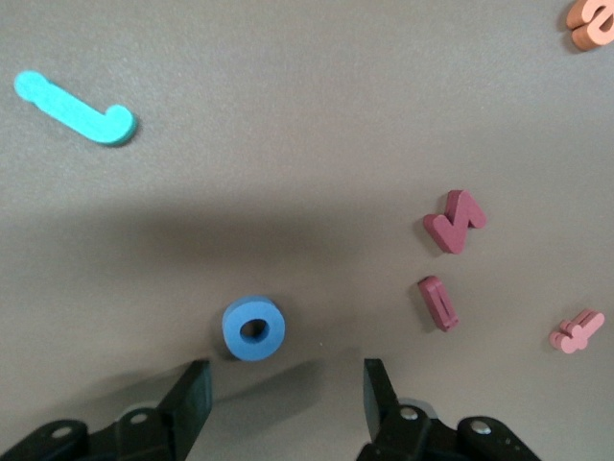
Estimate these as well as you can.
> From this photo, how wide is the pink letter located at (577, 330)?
1.7 cm
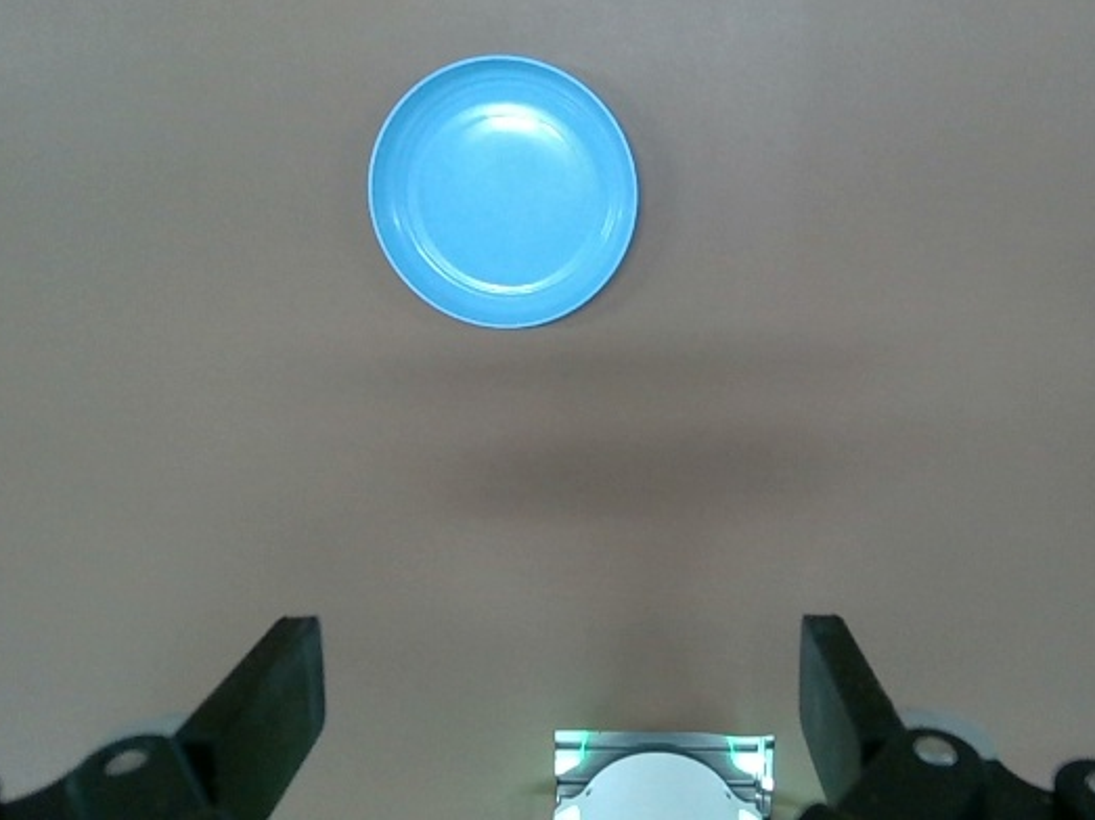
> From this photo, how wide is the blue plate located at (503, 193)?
19.9 cm
